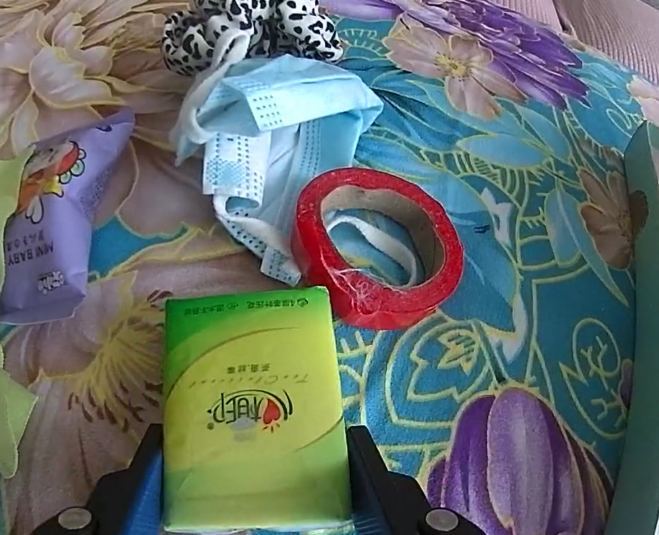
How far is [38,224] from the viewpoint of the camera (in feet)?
0.399

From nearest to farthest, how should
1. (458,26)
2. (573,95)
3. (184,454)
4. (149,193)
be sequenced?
(184,454)
(149,193)
(573,95)
(458,26)

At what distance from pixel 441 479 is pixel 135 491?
0.287ft

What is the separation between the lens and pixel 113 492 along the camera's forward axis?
7.5 centimetres

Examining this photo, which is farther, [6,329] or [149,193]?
[149,193]

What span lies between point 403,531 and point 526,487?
0.230ft

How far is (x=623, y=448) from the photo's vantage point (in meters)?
0.127

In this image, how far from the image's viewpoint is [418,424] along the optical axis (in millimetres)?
127

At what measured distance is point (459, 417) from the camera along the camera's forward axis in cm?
12.9

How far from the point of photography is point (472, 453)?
4.85 inches

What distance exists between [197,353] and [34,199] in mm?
84

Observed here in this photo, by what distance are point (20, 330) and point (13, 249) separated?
0.029 m

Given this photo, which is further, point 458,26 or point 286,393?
point 458,26

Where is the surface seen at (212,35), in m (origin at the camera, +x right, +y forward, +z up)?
(-0.044, 0.159, 0.097)

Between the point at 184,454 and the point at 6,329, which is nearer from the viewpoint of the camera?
the point at 184,454

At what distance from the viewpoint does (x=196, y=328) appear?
11.1 cm

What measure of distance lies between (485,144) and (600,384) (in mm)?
116

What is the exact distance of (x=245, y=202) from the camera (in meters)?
0.136

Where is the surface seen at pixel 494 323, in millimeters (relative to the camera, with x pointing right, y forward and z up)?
(58, 146, -18)

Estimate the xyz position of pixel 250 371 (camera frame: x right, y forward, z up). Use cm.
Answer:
(-1.9, 10.6, -2.6)

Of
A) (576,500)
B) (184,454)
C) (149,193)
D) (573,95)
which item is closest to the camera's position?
(184,454)

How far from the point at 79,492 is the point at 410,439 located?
10.1 centimetres

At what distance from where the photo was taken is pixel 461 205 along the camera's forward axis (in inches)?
6.72
